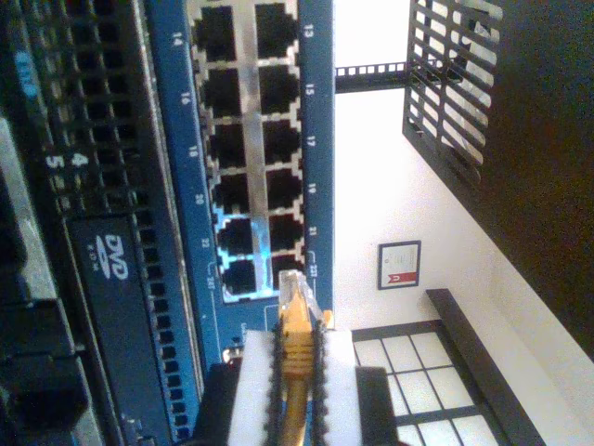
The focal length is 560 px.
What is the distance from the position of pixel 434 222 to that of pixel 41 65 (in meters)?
4.56

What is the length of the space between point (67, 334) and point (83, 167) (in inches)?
1.92

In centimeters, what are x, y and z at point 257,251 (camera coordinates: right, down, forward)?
(-1.3, 0.9, 16.2)

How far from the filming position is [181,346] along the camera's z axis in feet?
0.53

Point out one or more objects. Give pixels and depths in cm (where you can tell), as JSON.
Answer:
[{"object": "switch", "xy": [251, 150], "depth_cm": 14.6}, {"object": "cable", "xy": [297, 349]}]

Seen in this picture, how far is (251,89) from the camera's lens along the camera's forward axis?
13.8 cm

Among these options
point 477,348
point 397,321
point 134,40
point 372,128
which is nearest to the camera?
point 134,40

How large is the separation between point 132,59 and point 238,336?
3.55 inches

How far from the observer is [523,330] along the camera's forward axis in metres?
4.49

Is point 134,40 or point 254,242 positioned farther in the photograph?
point 254,242

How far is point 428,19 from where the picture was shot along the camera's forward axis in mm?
516

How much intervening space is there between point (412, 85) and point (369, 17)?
2275mm

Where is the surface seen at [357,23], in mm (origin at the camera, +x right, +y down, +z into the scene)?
(255, -932, 2687)

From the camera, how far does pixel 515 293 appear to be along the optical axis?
15.060ft

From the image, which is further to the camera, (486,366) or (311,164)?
(486,366)

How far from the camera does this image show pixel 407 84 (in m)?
0.58

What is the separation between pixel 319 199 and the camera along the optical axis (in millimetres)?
156

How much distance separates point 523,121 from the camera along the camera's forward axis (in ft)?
1.13
